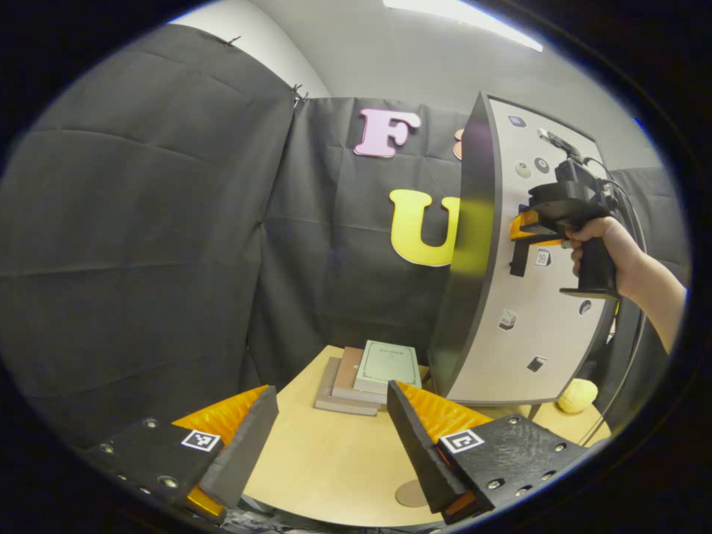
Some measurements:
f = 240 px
the surface at (255, 360) z distance from camera (mm)	1003
the surface at (262, 434) or the surface at (294, 366) farther away	surface at (294, 366)
distance camera to the surface at (288, 118) (mm)	945
